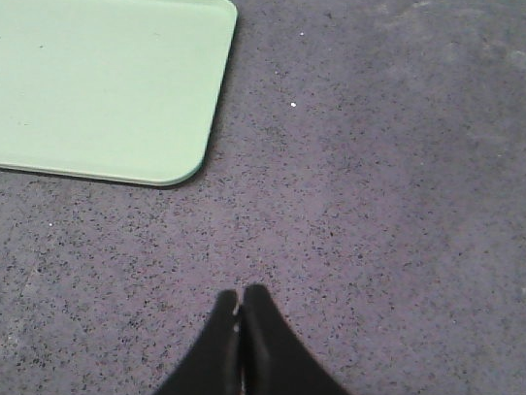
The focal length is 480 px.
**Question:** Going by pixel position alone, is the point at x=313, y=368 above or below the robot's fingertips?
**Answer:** Below

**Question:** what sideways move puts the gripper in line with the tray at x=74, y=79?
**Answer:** 16.6 centimeters left

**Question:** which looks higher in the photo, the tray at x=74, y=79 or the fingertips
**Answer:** The tray at x=74, y=79

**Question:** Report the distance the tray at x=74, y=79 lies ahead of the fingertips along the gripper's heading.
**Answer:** Around 37.7 centimeters

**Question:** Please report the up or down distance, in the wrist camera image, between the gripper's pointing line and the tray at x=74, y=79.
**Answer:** 1.1 centimeters up

